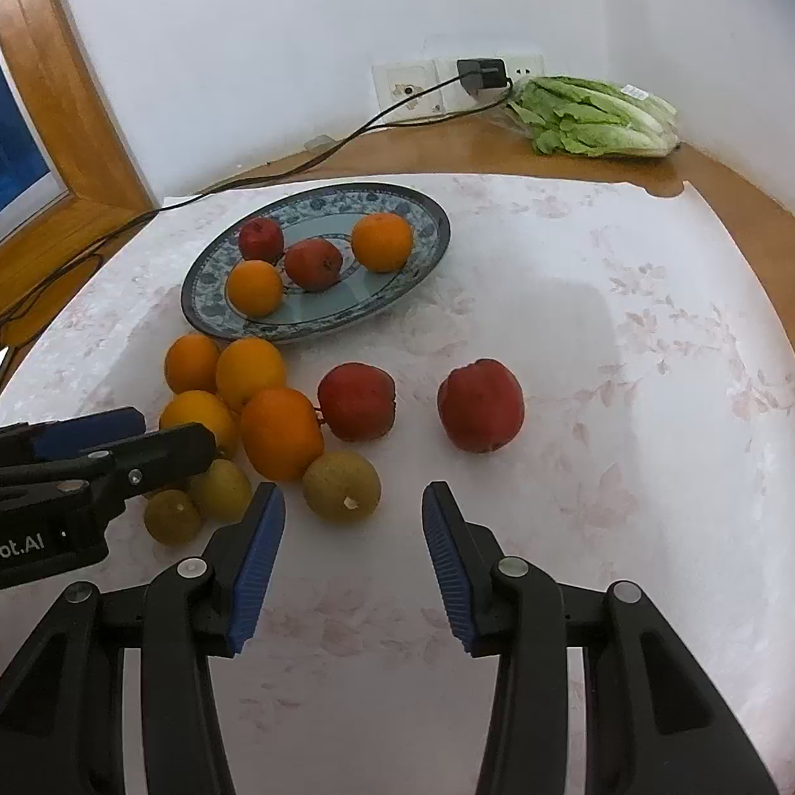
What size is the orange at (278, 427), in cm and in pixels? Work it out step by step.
Real size: about 3.6 cm
Edges: (266, 389), (296, 479)
Size in the image = sqrt((296 - 266)^2 + (479 - 389)^2) = 95 px
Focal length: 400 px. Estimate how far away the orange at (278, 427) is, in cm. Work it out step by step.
Depth = focal length * real size / size in the image = 400 * 3.6 / 95 = 15.2 cm
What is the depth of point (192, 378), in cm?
18.2
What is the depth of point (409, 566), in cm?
12.8
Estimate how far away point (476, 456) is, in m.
0.147
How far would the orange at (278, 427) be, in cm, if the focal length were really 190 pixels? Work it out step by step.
Depth = focal length * real size / size in the image = 190 * 3.6 / 95 = 7.2 cm
